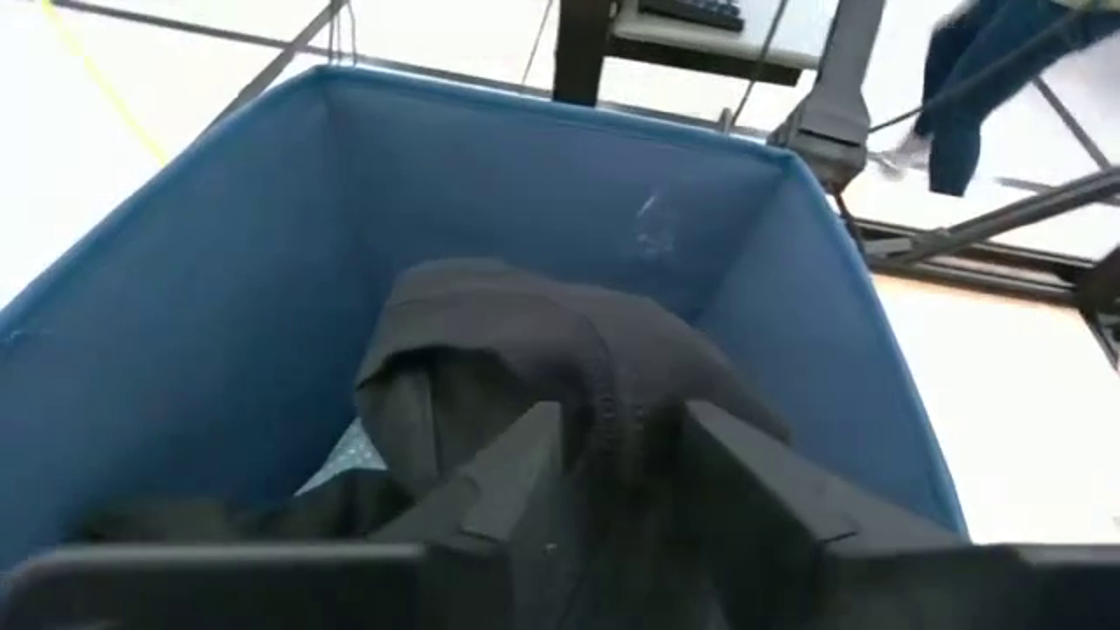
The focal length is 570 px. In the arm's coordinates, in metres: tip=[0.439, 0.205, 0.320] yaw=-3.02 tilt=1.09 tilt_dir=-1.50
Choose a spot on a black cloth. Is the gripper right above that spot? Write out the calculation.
Black cloth: pixel (616, 412)
Spot straight below the gripper: (611, 436)
Error right in the picture ~ 0.000 m
Error up in the picture ~ 0.004 m
Picture right, in the arm's axes = (cos(yaw), sin(yaw)) = (cos(-3.02), sin(-3.02)) = (-0.993, -0.121)
Picture up, in the arm's axes = (-sin(yaw), cos(yaw)) = (0.121, -0.993)
Move = error right * picture right + error up * picture up = 0.000 * (-0.993, -0.121) + 0.004 * (0.121, -0.993) = (0.000, -0.004) m
New position = tip + move = (0.439, 0.205) + (0.000, -0.004) = (0.439, 0.201) m
Length of the move = sqrt(0.000**2 + (-0.004)**2) = 0.004 m
Lined up (within 0.02 m)? 0.004 < 0.02, so yes
